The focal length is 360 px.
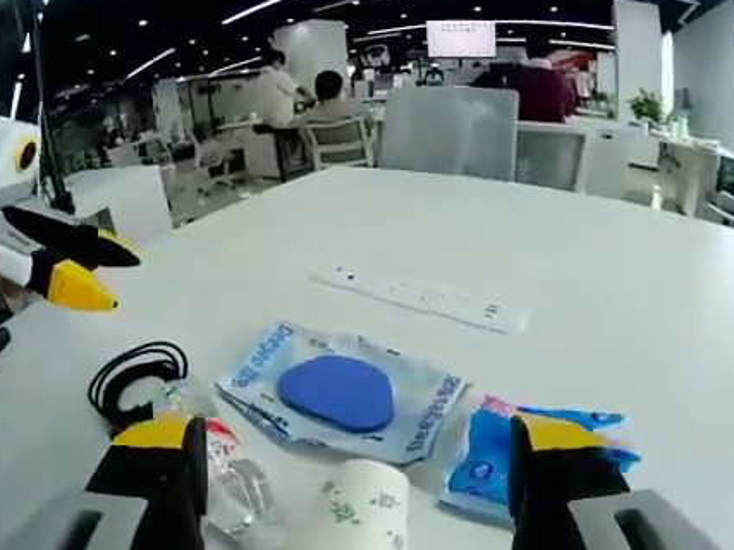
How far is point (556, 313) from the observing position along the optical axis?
1.380 feet

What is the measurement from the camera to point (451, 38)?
8.138ft

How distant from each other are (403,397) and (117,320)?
1.437 feet

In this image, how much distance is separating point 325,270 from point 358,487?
1.291 feet

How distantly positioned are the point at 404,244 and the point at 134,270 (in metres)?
0.519

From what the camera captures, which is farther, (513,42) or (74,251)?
(513,42)

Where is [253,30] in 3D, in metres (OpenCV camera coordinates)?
(-1.828, -4.034, 4.823)

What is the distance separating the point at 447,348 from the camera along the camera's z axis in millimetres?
387

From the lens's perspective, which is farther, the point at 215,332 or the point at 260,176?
the point at 260,176

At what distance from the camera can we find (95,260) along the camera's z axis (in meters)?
0.259

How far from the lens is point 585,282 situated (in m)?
0.475

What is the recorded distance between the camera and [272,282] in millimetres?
536

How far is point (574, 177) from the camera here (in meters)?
1.121

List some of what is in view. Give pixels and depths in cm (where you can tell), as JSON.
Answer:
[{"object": "white power strip", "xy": [425, 294], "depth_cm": 47.7}, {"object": "white desk", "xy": [731, 356]}, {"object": "white paper cup", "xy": [349, 531], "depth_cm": 15.8}, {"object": "coiled black cable", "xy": [133, 375]}, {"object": "blue wrapper packet", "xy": [499, 463], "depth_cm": 22.5}, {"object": "crumpled clear plastic bottle", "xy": [232, 485]}]

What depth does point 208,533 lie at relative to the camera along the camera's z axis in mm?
209

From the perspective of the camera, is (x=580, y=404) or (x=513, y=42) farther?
(x=513, y=42)

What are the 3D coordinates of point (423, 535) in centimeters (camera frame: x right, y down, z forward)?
(4.3, 18.7, 21.2)

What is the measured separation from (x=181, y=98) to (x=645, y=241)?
6.476 m
